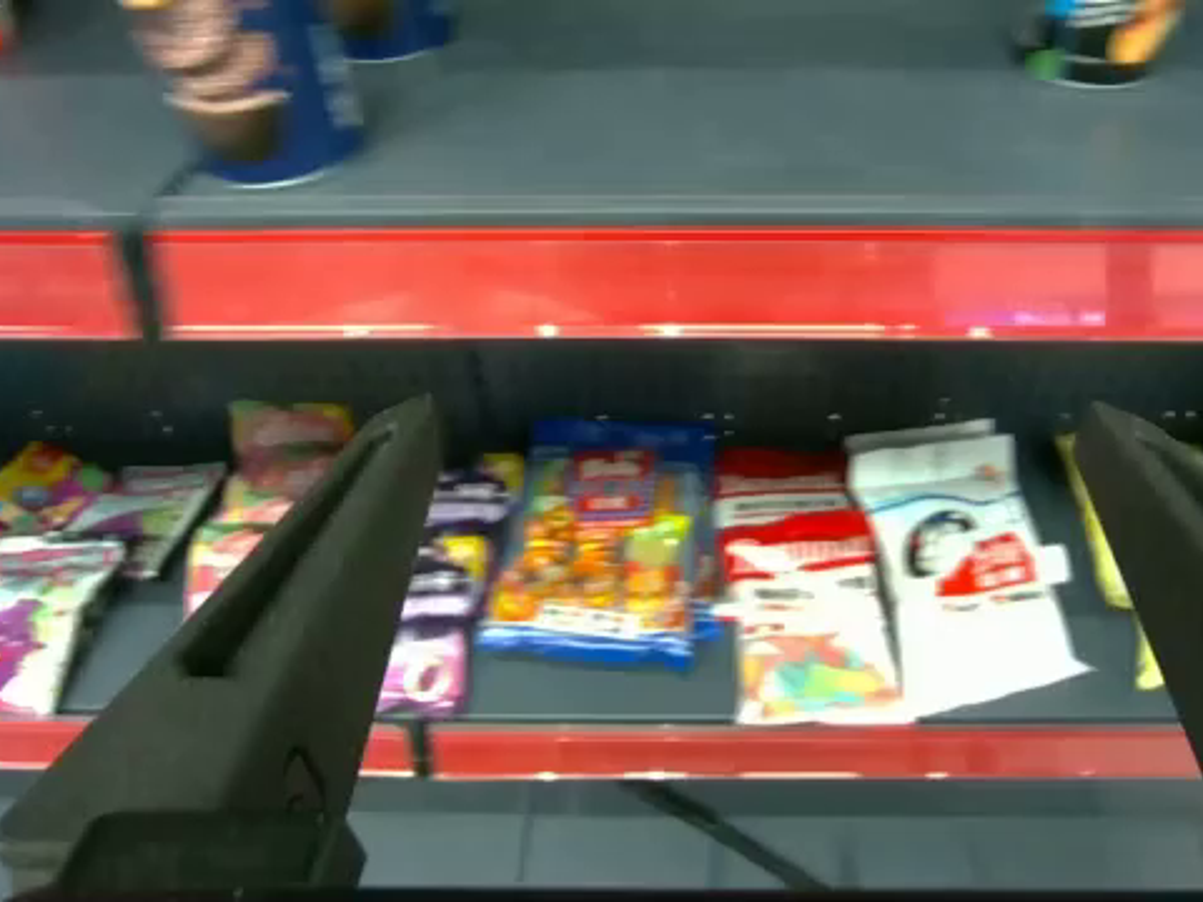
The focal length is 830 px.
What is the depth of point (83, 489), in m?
0.737
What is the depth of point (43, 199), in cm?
32.1
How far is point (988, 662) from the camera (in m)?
0.615
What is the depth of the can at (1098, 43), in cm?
38.1
